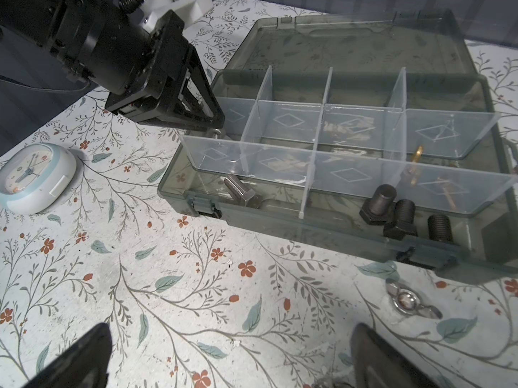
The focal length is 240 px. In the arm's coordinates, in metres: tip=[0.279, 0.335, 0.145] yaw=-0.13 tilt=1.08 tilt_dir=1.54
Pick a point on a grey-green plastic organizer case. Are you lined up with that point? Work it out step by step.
Grey-green plastic organizer case: at (366, 93)
Going straight down, the gripper lands at: (261, 360)
Offset right in the image ~ 0.141 m
Offset up in the image ~ 0.247 m
Image right, in the arm's axes = (cos(yaw), sin(yaw)) = (cos(-0.13), sin(-0.13)) = (0.992, -0.130)
Image up, in the arm's axes = (-sin(yaw), cos(yaw)) = (0.130, 0.992)
Move = offset right * image right + offset up * image up = 0.141 * (0.992, -0.130) + 0.247 * (0.130, 0.992) = (0.172, 0.227) m
New position = tip + move = (0.279, 0.335) + (0.172, 0.227) = (0.451, 0.562) m
Length of the move = sqrt(0.172**2 + 0.227**2) = 0.285 m
Lined up (within 0.02 m)? 0.285 >= 0.02, so no
